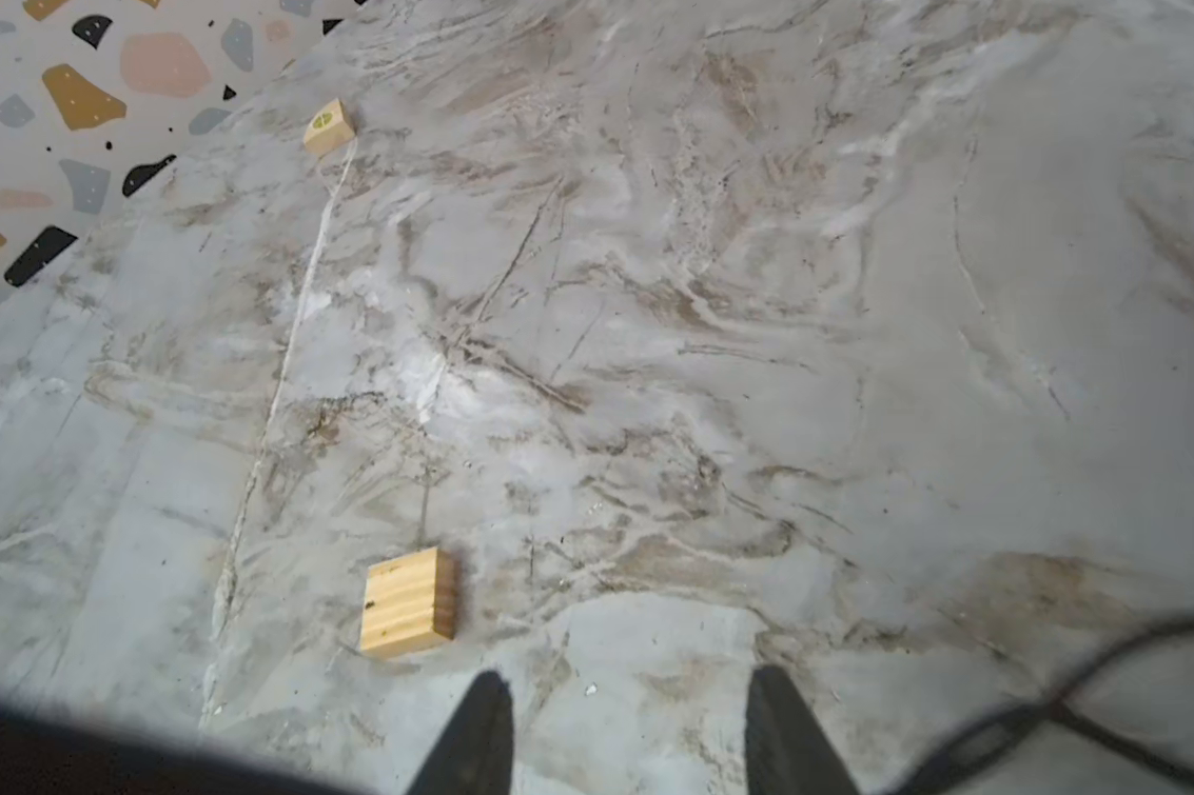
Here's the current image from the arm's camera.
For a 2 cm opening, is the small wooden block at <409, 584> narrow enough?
nope
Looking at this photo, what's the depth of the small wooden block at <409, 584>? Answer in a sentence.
The distance from the camera to the small wooden block at <409, 584> is 26.4 cm.
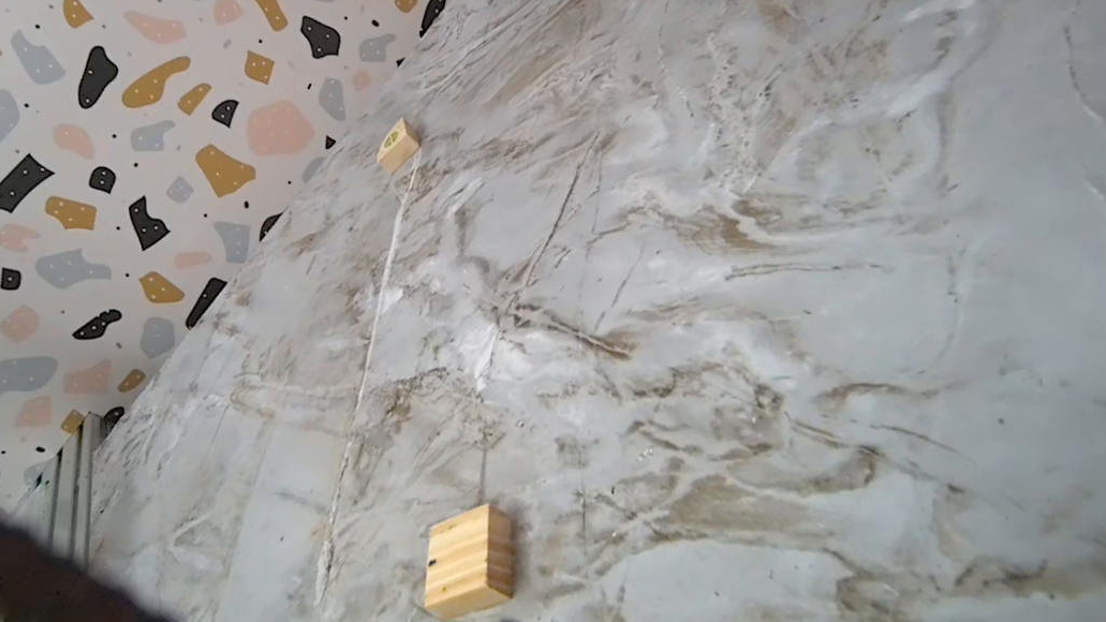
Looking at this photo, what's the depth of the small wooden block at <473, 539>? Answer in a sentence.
The distance from the camera to the small wooden block at <473, 539> is 26.5 cm.
